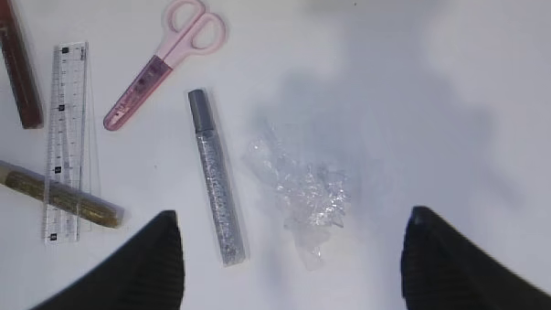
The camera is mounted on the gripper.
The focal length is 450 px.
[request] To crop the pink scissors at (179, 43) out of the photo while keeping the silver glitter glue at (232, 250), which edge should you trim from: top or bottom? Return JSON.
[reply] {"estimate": "top"}
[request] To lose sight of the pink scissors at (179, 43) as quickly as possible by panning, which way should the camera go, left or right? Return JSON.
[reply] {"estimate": "right"}
